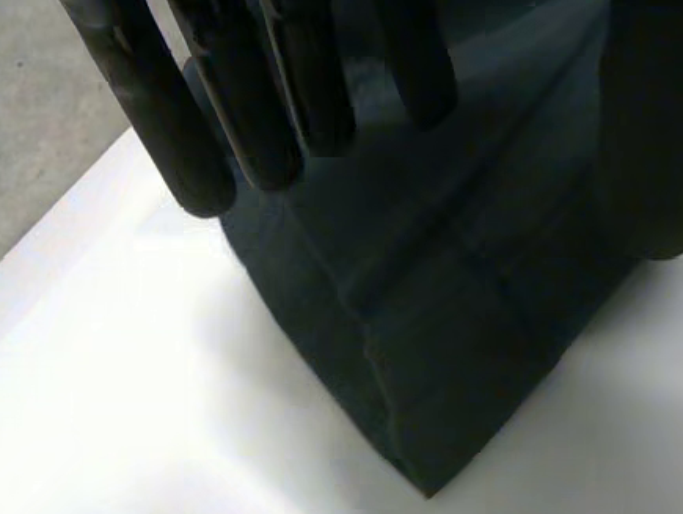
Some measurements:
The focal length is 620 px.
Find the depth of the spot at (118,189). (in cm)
Estimated at 45.4 cm.
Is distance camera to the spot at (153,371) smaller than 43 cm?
Yes
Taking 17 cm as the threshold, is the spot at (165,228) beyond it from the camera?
Yes
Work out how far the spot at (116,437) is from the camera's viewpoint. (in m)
The depth is 0.281 m.
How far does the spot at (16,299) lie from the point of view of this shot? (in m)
About 0.425 m.
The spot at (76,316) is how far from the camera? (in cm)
It's roughly 36.7 cm from the lens.
